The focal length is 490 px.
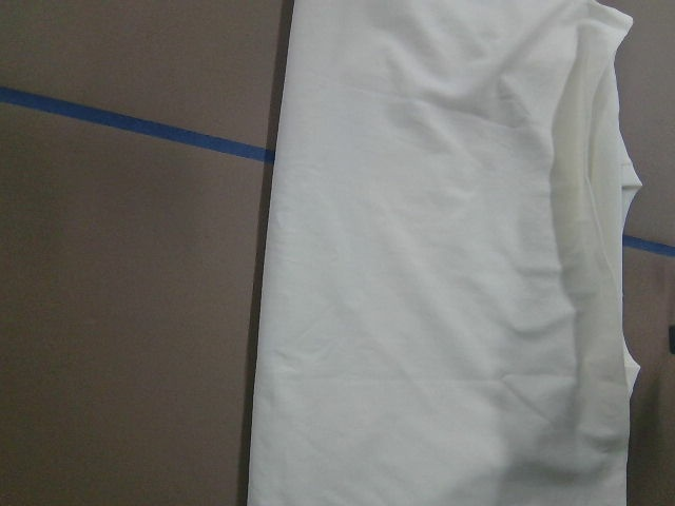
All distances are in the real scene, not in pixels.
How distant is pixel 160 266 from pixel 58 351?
0.268 feet

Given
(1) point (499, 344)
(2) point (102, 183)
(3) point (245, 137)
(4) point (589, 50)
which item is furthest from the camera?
(4) point (589, 50)

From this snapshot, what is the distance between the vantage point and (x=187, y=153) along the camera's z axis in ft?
1.130

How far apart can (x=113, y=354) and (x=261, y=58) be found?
0.235m

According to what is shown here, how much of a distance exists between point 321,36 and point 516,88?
0.174 metres

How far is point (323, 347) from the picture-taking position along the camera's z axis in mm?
351

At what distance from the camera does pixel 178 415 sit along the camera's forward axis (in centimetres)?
32.7

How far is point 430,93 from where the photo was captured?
0.397 m

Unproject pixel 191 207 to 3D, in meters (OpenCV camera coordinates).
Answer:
(-0.102, -0.034, 0.341)

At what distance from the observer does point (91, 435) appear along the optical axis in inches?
12.28

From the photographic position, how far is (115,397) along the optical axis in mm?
318

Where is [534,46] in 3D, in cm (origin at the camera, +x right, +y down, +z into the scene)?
(17.5, -18.6, 43.6)

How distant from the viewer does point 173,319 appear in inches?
13.07

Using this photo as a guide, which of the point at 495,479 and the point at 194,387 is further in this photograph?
the point at 495,479

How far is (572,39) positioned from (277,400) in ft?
1.337

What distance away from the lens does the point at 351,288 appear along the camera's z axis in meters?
0.362

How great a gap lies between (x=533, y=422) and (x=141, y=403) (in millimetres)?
293

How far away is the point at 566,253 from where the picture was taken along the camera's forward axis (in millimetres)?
412

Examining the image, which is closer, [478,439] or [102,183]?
[102,183]

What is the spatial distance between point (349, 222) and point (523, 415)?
20.5 cm

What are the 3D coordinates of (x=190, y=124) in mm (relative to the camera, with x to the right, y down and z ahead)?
(-104, -93, 347)

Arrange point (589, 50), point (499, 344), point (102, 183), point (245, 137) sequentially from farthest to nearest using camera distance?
1. point (589, 50)
2. point (499, 344)
3. point (245, 137)
4. point (102, 183)
